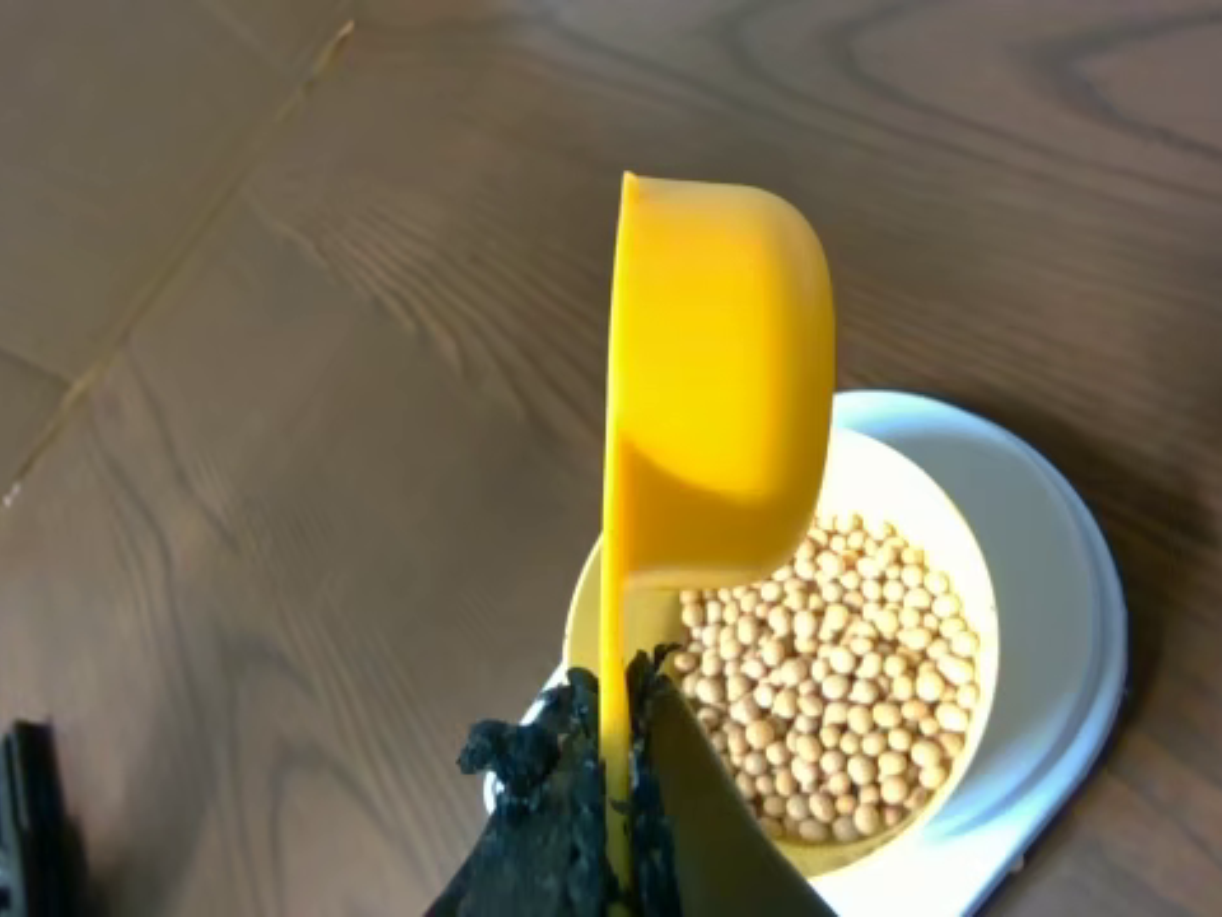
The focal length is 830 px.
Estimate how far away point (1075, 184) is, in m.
0.305
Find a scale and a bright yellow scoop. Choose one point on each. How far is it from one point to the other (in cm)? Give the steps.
Scale: pixel (935, 877), depth ≈ 21.9 cm
Bright yellow scoop: pixel (719, 306), depth ≈ 10.3 cm
Gap across the image ≈ 15.2 cm
Depth gap = 21.9 − 10.3 = 11.6 cm
Distance = √(gap across the image² + depth gap²) = √(15.2² + 11.6²) = 19.1 cm
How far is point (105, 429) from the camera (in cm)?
76.7
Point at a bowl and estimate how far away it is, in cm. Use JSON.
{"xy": [879, 485], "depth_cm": 23.6}
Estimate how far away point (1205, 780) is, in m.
0.213
